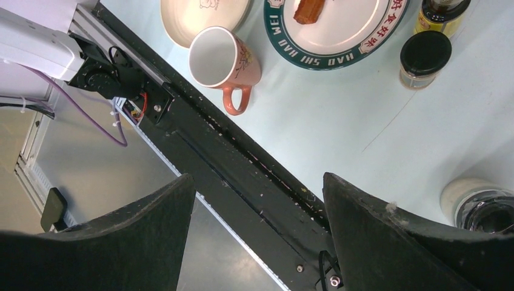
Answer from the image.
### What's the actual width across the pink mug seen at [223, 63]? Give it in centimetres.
Somewhere near 7.5 cm.

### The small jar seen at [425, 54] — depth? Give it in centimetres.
Depth: 23.9 cm.

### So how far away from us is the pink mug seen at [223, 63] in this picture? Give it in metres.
It's 0.391 m away.

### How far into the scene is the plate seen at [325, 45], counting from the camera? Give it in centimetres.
Around 37.6 cm.

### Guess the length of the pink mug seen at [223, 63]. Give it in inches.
My estimate is 4.5 in.

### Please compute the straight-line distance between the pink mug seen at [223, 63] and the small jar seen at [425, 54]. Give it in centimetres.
The distance is about 26.0 cm.

